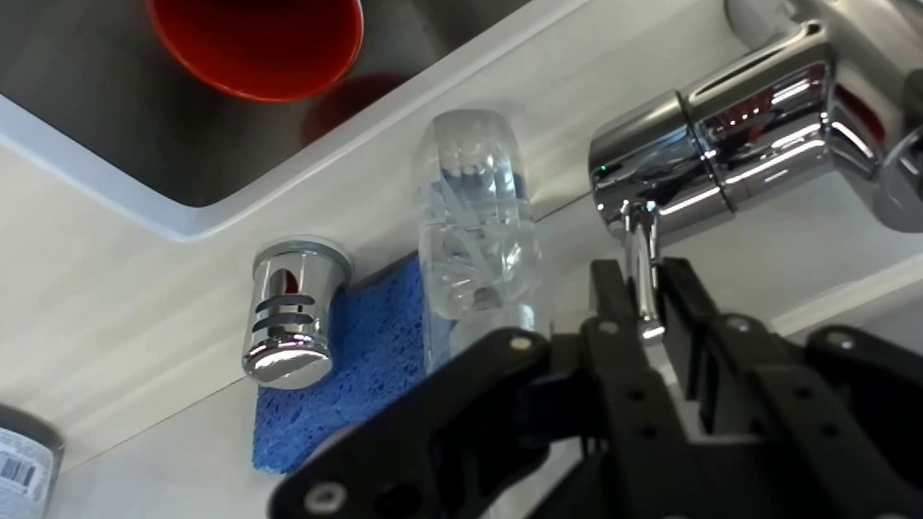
Q: For my lab report, what is the width of the chrome cap? Use mm. Roughly is fine.
A: Measured across, the chrome cap comes to 35 mm.
Q: Of the two, the chrome cap and the thin lever, which is closest to the camera?
A: Of the chrome cap and the thin lever, the camera is closer to the thin lever.
Q: the depth at the blue sponge? Use mm. Roughly is fine.
A: The distance from the camera to the blue sponge is 271 mm.
Q: From the image, estimate how long the chrome cap really is. Use mm. Roughly is fine.
A: The object referred to as the chrome cap is roughly 69 mm long.
